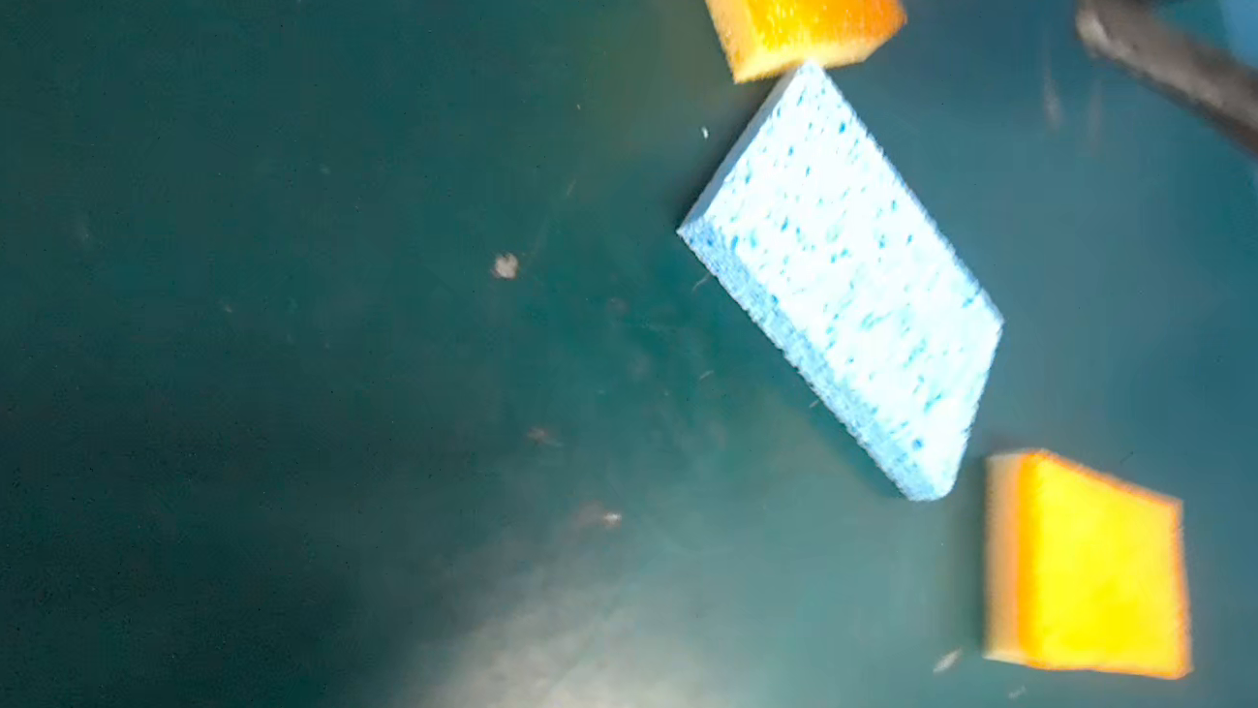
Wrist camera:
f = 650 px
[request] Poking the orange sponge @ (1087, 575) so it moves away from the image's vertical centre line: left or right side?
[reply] left
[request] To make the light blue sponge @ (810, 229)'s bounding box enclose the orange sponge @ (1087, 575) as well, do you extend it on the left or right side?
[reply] right
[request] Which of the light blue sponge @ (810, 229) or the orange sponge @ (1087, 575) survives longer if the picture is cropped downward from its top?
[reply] the orange sponge
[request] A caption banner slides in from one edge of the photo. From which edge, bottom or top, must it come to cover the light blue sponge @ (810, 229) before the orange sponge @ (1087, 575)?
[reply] top
